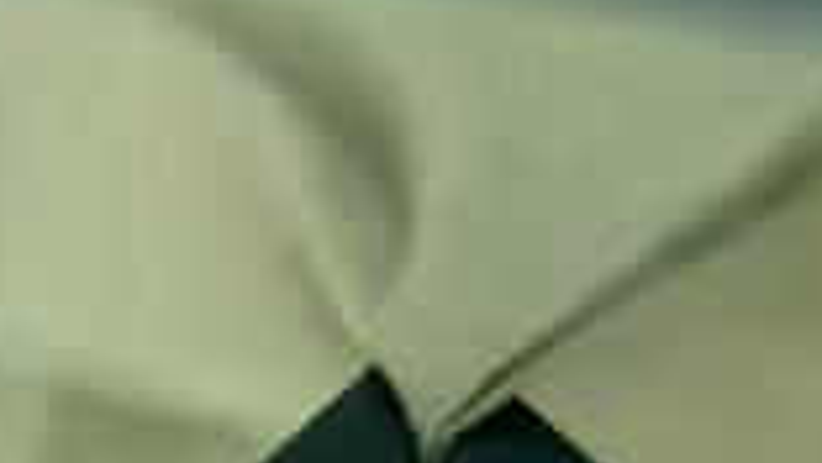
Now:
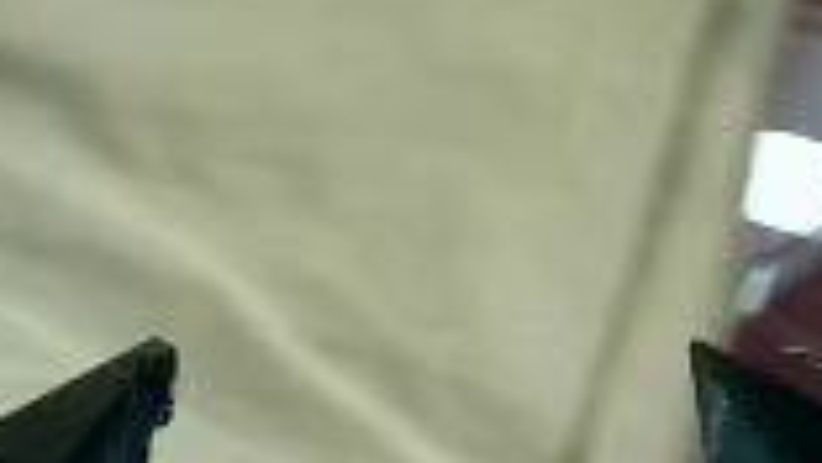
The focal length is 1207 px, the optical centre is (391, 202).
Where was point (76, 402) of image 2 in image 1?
on the gripper
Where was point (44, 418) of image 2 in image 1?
on the gripper
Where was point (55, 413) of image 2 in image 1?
on the gripper
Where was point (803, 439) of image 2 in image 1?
on the gripper
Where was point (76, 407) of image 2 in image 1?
on the gripper
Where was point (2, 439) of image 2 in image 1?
on the gripper
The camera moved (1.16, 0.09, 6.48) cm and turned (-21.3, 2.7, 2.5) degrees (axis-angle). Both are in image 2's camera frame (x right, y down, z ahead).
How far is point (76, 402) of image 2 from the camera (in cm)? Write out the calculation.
Same point in image 1: it moves with the camera, so can't triangulate
Depth ≈ 14.1 cm
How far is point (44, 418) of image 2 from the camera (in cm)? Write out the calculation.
Same point in image 1: it moves with the camera, so can't triangulate
Depth ≈ 13.6 cm
